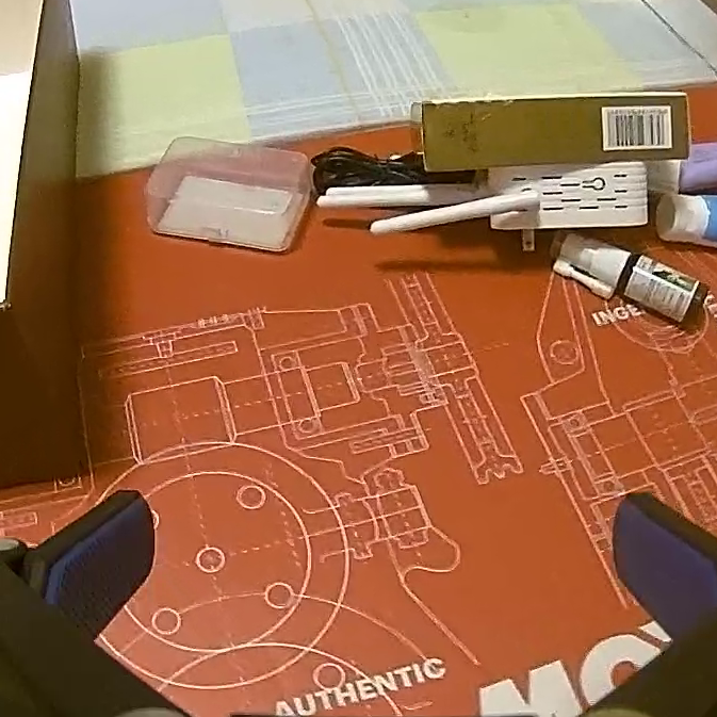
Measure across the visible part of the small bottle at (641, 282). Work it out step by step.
True size ≈ 8.5 cm
Edges: (556, 253), (702, 303)
Size in pixels = √((702 − 556)² + (303 − 253)²) = 154 px
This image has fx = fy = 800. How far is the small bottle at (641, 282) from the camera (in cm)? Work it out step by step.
Distance from the camera = focal length × true size / size in pixels = 800 × 8.5 / 154 = 44.2 cm
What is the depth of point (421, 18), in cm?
60.4
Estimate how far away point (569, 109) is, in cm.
38.8
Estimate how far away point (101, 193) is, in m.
0.457
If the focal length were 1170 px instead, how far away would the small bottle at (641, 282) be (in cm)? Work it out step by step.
Distance from the camera = focal length × true size / size in pixels = 1170 × 8.5 / 154 = 64.6 cm
